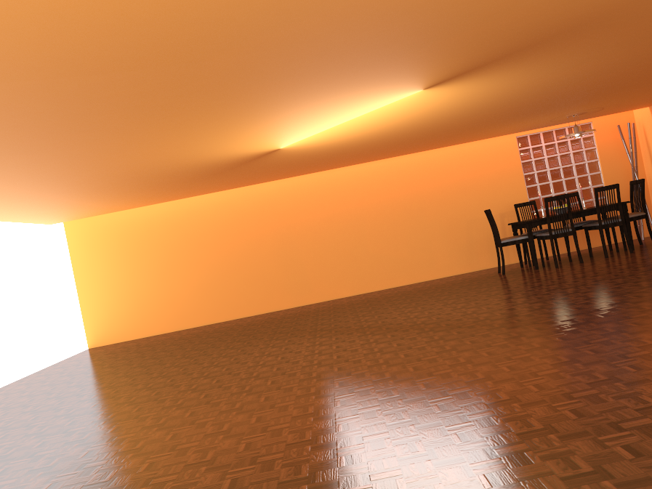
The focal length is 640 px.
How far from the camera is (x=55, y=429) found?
389 centimetres

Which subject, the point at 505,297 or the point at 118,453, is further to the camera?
the point at 505,297

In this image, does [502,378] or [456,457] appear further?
[502,378]

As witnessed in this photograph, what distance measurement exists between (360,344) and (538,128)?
544 centimetres

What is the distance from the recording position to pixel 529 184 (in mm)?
8863

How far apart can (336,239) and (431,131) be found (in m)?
2.56

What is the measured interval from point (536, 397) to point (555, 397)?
0.26 ft

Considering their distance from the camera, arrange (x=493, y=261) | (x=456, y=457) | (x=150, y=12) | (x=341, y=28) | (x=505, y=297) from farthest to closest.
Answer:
(x=493, y=261), (x=505, y=297), (x=341, y=28), (x=150, y=12), (x=456, y=457)

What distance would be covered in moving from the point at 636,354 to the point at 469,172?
241 inches

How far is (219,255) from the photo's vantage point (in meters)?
8.86

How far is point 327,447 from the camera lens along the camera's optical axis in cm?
250

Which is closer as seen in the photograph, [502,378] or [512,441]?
[512,441]

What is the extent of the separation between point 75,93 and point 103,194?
3696 millimetres

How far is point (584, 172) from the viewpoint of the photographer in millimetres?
8867

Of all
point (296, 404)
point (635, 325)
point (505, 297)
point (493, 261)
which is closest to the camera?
point (296, 404)

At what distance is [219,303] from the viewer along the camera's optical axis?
29.1ft

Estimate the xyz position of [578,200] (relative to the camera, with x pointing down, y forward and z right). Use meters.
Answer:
(-0.57, 8.33, 3.29)

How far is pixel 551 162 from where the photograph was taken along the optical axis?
29.1 ft

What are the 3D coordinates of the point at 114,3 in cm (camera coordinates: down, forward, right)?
(-82, 219, -71)

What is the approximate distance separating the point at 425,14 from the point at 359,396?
72.8 inches

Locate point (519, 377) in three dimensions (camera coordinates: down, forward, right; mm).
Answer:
(611, 2950, 889)

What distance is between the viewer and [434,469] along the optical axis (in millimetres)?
2059

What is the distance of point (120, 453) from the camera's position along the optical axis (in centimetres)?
304
